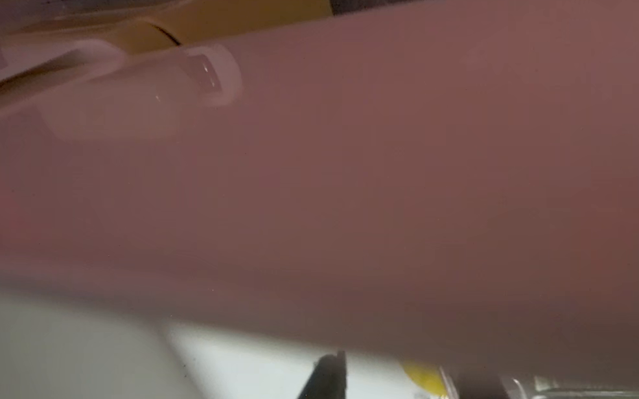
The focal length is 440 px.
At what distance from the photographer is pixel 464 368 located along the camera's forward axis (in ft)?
0.139

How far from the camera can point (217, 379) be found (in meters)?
0.170

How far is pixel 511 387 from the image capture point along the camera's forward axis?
0.337ft

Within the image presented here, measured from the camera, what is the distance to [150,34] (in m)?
0.108

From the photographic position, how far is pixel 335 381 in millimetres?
93
